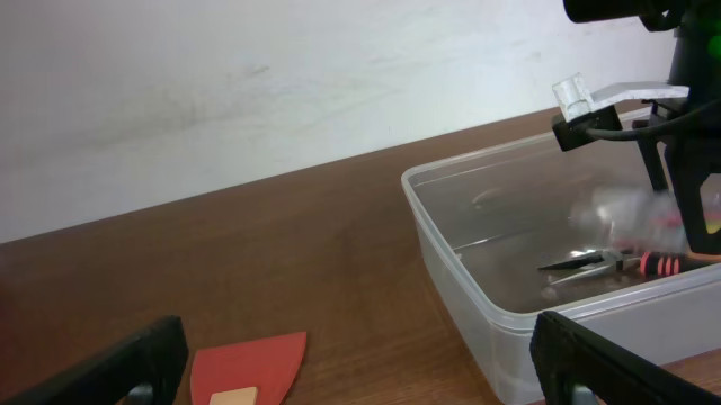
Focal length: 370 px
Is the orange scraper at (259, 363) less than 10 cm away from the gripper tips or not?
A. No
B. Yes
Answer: A.
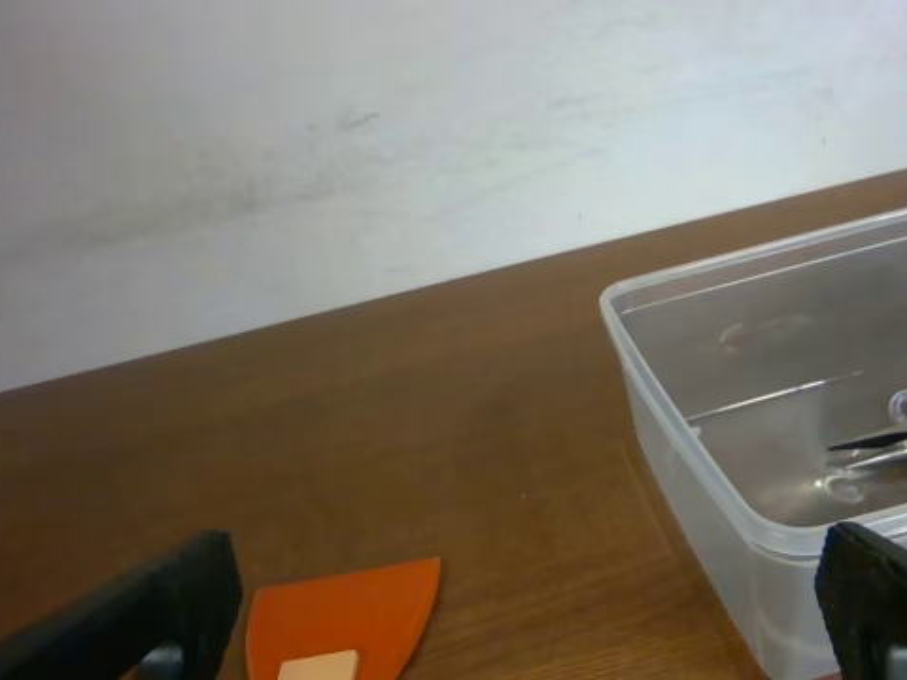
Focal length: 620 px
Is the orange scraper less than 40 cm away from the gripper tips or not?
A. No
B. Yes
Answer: B.
